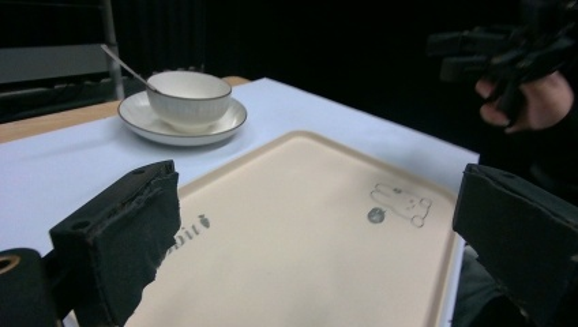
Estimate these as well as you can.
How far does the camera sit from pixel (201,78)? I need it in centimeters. ~46.2 cm
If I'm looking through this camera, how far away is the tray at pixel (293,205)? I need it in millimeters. ~339 mm
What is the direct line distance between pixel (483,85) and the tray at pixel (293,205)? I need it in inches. ~10.8 in
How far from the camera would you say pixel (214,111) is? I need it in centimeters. ~40.4 cm
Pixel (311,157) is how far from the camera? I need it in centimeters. ~43.9 cm
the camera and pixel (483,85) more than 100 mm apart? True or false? true
